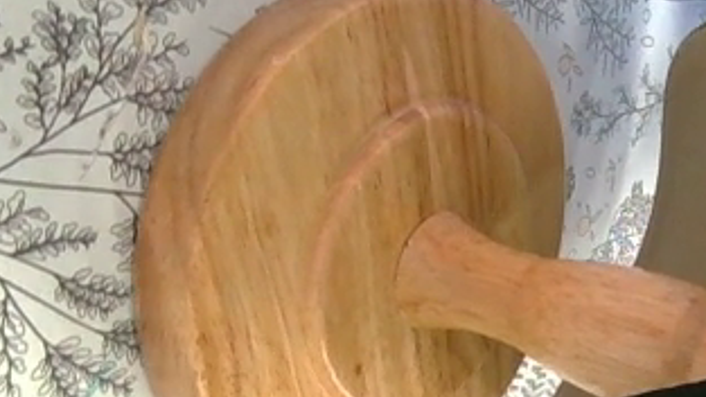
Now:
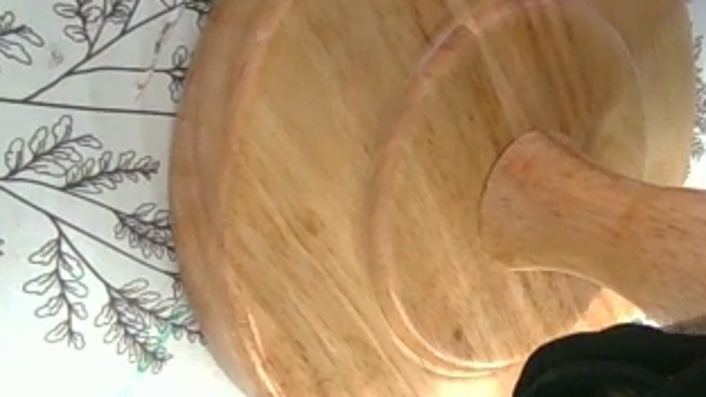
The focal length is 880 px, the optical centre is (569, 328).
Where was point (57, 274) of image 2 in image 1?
[1, 331]
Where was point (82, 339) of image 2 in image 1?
[19, 392]
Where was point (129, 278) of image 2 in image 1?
[65, 336]
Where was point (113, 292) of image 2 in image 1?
[50, 348]
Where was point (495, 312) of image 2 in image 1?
[389, 361]
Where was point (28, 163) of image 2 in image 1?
out of view
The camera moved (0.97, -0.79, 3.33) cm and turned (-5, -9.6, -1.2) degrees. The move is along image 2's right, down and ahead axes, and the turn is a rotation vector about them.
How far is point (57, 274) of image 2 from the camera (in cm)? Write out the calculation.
Same point in image 1: (1, 331)
Lens distortion: too large to triangulate
Estimated depth ≈ 16.1 cm
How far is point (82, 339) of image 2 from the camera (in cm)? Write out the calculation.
Same point in image 1: (19, 392)
Lens distortion: too large to triangulate
Estimated depth ≈ 16.9 cm
